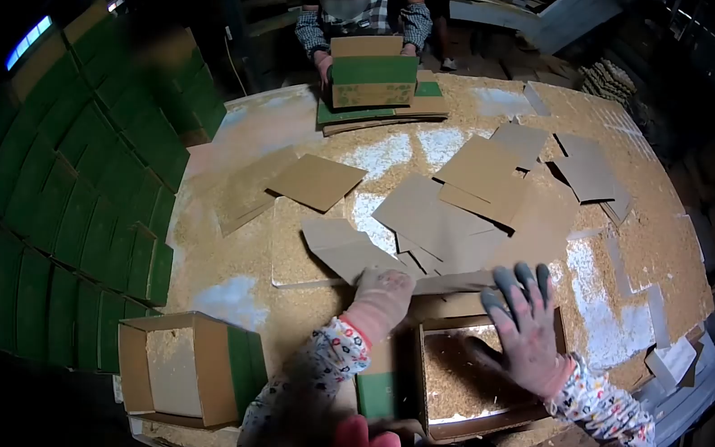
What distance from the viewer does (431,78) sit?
1.001m

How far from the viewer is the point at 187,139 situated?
0.979 m

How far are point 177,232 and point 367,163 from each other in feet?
2.260

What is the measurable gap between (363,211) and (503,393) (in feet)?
1.888

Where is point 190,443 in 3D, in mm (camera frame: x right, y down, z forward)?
(-549, 639, 529)

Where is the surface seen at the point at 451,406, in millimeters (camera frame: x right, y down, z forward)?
(165, 333, 403)

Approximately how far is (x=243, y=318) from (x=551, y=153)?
106.9 cm

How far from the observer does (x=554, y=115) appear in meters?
0.862

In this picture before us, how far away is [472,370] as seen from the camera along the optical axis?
43.8 cm

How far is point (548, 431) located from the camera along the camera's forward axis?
45.6cm

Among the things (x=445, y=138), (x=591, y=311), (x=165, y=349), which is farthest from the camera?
(x=445, y=138)

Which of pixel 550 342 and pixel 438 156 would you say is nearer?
pixel 550 342

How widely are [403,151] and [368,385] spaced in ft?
2.244

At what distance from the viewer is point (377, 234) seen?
0.733 meters

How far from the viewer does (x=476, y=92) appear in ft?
3.348

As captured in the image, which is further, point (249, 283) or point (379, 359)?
point (249, 283)

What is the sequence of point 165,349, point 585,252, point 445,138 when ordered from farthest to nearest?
point 445,138
point 585,252
point 165,349

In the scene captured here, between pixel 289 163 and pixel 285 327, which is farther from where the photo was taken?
pixel 289 163

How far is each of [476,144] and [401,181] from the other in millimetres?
318

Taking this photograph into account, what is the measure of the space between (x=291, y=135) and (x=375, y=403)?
893mm

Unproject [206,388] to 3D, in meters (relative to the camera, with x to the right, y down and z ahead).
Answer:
(-0.255, 0.254, 0.343)

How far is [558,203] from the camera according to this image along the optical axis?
24.07 inches

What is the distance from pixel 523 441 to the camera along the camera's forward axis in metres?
0.450
